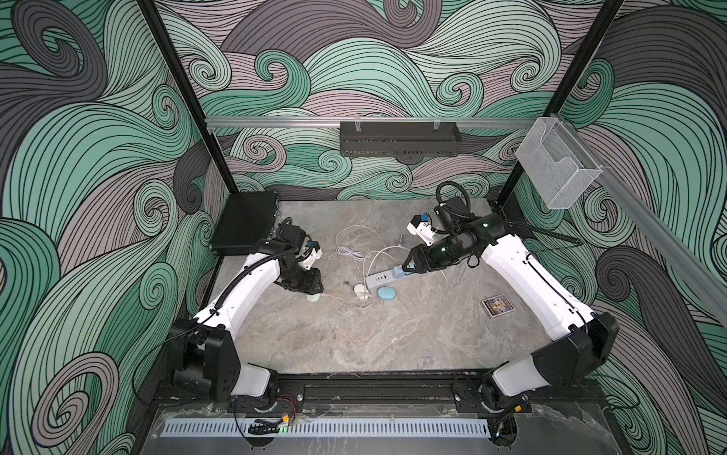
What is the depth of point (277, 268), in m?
0.581
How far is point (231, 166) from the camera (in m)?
1.136
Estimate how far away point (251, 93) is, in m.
0.910
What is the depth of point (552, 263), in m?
0.961
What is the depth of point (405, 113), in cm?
96.7
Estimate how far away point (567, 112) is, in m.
0.889
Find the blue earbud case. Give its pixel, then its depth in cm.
(385, 293), 93.6 cm
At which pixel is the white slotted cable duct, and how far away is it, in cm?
(478, 426), 71.2 cm
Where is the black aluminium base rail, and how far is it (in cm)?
(464, 393), 74.6 cm
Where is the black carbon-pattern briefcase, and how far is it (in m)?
(246, 222), 1.090 m
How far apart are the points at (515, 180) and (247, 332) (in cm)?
117.5
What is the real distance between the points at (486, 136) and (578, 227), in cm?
43.2
